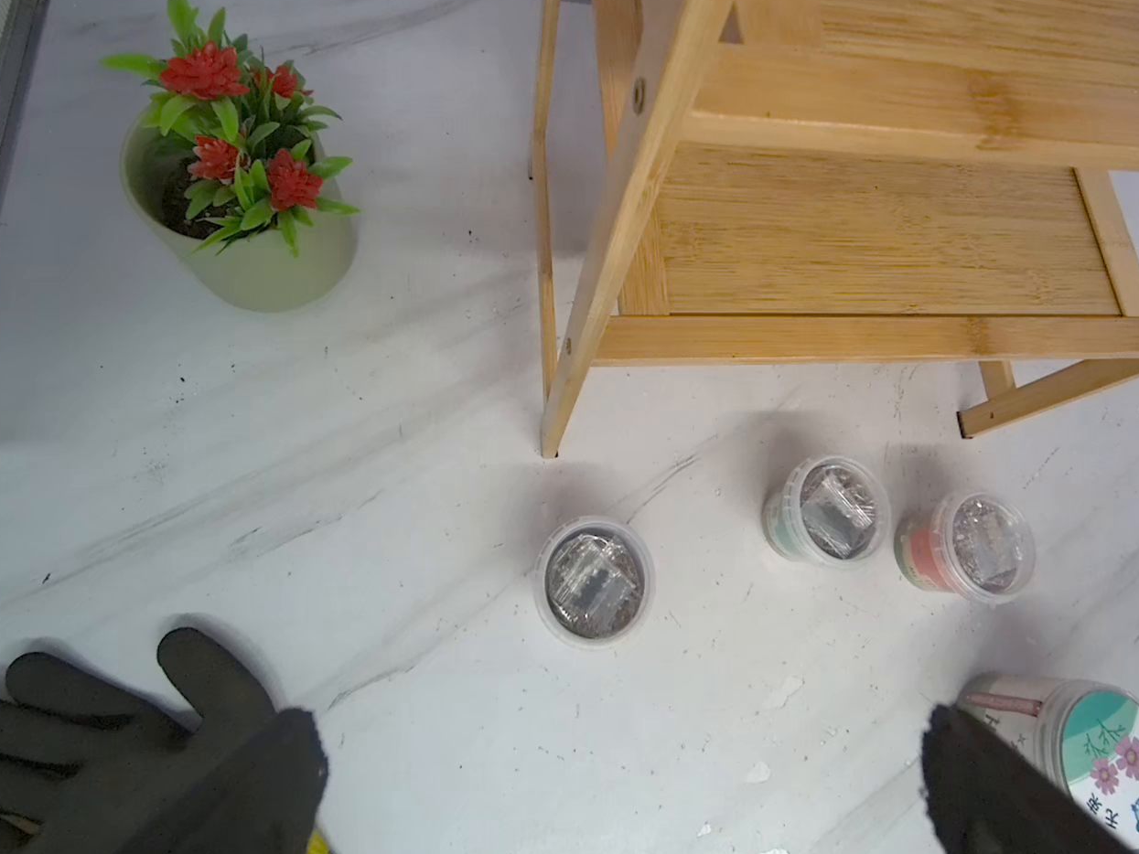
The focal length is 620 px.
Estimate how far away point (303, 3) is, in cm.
49.2
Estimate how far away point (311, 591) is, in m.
0.376
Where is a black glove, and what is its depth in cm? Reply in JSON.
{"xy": [80, 759], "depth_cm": 31.4}
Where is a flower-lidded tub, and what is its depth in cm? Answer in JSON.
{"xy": [1080, 729], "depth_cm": 35.8}
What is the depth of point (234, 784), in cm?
7.4
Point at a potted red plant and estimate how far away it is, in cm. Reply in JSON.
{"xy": [227, 172], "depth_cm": 31.7}
